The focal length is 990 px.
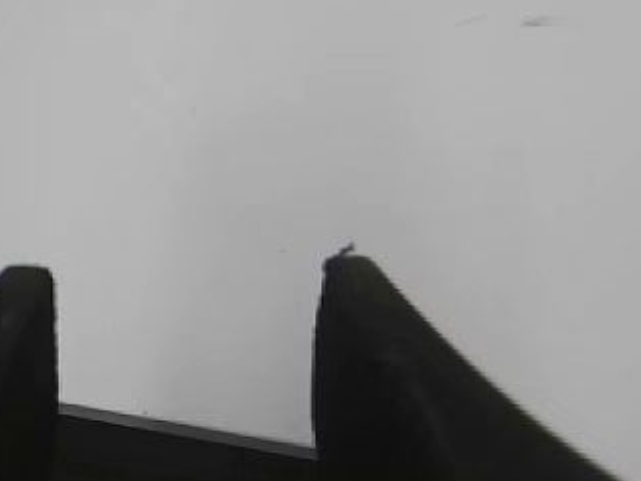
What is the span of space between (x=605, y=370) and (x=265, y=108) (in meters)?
0.14

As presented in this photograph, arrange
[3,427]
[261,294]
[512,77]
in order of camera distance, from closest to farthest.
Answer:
[3,427] < [261,294] < [512,77]

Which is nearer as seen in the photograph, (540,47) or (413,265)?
(413,265)

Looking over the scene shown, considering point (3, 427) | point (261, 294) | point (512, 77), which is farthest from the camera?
point (512, 77)

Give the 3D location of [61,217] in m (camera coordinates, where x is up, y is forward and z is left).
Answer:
(0.008, 0.338, 0.089)

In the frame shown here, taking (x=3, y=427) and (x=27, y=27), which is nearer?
(x=3, y=427)

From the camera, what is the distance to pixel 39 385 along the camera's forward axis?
0.345 feet

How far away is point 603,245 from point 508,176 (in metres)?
0.04

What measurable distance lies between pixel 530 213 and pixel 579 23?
0.09 metres

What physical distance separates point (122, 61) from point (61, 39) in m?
0.03

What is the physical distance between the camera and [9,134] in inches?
13.67

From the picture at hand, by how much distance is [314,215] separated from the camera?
1.157 feet

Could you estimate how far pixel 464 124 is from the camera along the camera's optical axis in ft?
1.24

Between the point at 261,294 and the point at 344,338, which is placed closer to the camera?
the point at 344,338

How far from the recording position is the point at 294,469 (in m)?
0.32

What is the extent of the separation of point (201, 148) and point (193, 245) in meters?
0.04

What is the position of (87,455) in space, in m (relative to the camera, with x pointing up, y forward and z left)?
(-0.067, 0.311, 0.072)

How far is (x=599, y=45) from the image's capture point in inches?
15.76

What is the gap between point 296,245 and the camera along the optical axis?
347 millimetres

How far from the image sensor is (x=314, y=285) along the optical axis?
342 mm

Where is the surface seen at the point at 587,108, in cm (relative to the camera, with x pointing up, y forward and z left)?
(5.1, 38.7, -10.0)

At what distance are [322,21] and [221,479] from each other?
17.8cm

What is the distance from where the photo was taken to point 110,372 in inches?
12.57
